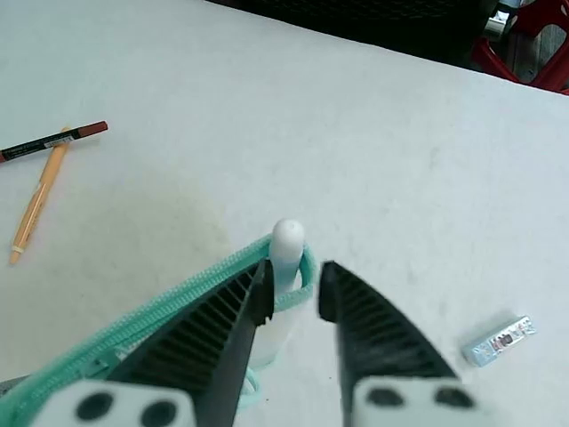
farther target (the small wrapped block at x=502, y=340, the point at x=407, y=334) = small wrapped block at x=502, y=340
camera depth of the point at x=49, y=165 (cm) = 38.0
the point at x=150, y=368 depth (cm) = 8.8
closer: the point at x=151, y=240 or the point at x=170, y=91 = point at x=151, y=240
